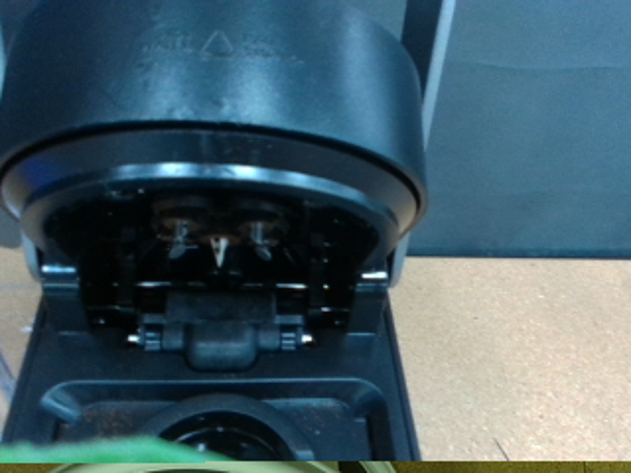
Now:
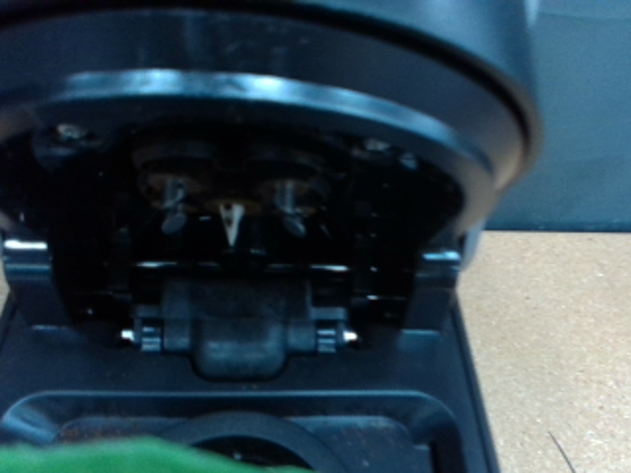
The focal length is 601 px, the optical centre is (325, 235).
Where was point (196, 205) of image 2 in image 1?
[193, 239]
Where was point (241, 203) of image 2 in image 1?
[226, 237]
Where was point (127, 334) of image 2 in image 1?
[132, 338]
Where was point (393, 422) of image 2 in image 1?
[339, 402]
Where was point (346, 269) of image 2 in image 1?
[304, 286]
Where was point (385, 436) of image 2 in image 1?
[333, 413]
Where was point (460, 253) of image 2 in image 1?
[388, 273]
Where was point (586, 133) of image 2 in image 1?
[525, 169]
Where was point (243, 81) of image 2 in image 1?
[233, 169]
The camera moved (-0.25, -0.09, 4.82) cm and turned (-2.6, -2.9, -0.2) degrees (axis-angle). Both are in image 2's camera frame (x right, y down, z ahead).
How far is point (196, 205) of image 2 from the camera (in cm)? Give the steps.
Same point in image 1: (193, 239)
Lens distortion: small
With the camera's turn undone = (193, 239) rotated by (2.6, 2.9, 0.2) degrees = (225, 211)
Parallax in x = 225 - 196 = 29 px
Pixels from centre = 225 - 325 = -100 px
Depth = (focal length * move right - pixels from centre * move ahead) / parallax = (601 * (-0.25) - (-100) * 4.82) / 29 = (-150.25 - (-482)) / 29 = 331.75 / 29 = 11.4 cm
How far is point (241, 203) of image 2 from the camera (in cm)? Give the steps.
Same point in image 1: (226, 237)
Lens distortion: small
With the camera's turn undone = (226, 237) rotated by (2.6, 2.9, 0.2) degrees = (257, 209)
Parallax in x = 257 - 241 = 16 px
Pixels from centre = 257 - 325 = -68 px
Depth = (focal length * move right - pixels from centre * move ahead) / parallax = (601 * (-0.25) - (-68) * 4.82) / 16 = (-150.25 - (-327.76)) / 16 = 177.51 / 16 = 11.1 cm
